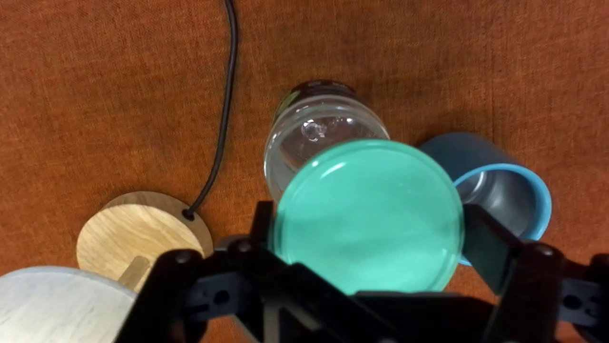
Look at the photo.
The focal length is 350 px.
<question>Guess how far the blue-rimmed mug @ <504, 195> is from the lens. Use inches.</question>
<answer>About 11.6in.</answer>
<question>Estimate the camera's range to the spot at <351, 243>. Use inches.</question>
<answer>I'd estimate 6.0in.</answer>
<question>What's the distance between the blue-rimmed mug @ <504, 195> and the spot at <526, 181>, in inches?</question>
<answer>It comes to 1.9in.</answer>
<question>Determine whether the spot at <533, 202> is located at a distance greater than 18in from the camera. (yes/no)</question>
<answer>No.</answer>
